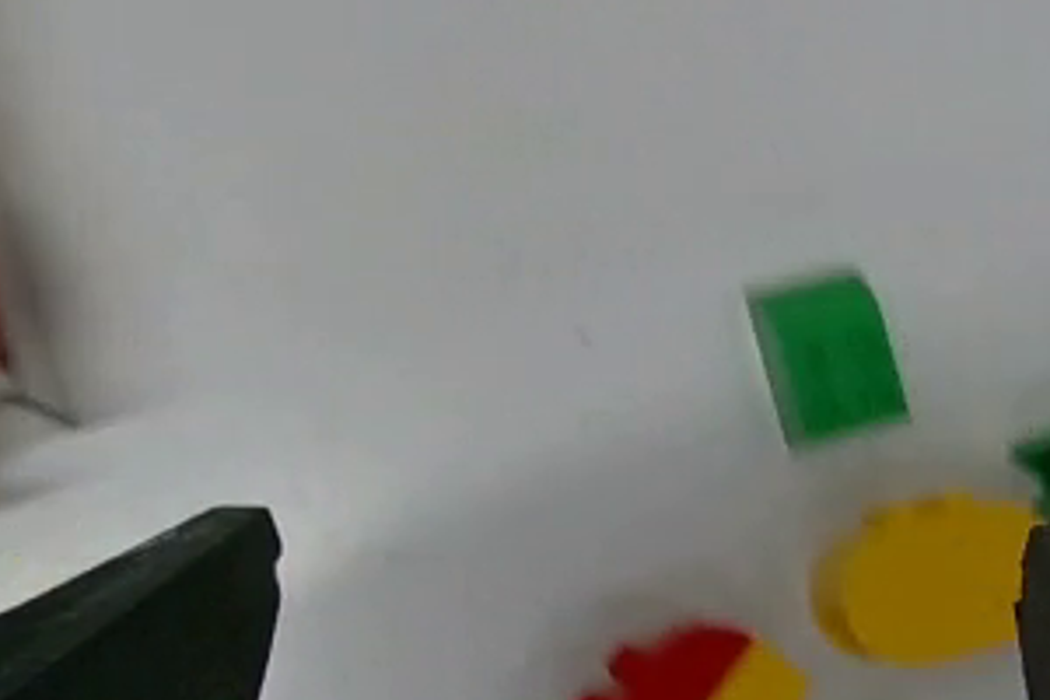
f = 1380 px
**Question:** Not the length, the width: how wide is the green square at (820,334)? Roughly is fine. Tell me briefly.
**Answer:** Close to 35 mm.

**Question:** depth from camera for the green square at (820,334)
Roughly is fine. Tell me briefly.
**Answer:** 381 mm.

